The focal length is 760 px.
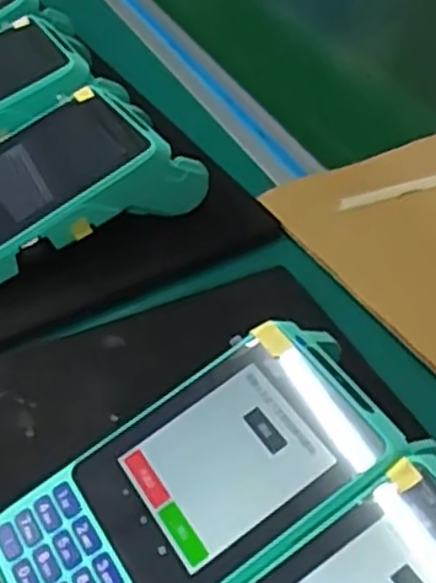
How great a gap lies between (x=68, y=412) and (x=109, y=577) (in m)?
0.097

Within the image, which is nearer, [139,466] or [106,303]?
[139,466]

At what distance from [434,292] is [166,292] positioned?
0.157 meters

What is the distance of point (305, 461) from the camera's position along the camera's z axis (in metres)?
0.287

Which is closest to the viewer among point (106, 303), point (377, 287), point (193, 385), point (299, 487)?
point (299, 487)

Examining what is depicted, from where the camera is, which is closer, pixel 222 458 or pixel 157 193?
pixel 222 458

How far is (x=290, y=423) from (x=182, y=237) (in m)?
0.177

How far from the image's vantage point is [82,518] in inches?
11.39

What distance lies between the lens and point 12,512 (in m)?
0.293

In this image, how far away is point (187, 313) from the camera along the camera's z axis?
40.2 cm

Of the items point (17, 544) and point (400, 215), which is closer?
point (17, 544)

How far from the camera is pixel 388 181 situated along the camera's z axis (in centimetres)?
50.4

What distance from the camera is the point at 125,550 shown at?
0.920 ft

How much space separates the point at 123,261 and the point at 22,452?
126mm

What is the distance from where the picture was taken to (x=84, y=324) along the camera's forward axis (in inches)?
15.43

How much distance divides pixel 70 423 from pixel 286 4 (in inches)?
27.25

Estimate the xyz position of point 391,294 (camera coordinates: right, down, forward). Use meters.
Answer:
(0.100, 0.001, 0.444)

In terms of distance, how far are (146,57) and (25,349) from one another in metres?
0.606

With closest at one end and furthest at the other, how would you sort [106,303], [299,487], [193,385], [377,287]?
1. [299,487]
2. [193,385]
3. [106,303]
4. [377,287]

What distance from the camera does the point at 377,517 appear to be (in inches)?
10.78

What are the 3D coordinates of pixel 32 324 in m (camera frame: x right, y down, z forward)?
(-0.096, 0.017, 0.389)

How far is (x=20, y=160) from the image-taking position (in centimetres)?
42.3

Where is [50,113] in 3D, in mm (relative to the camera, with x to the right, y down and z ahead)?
(-98, -104, 435)
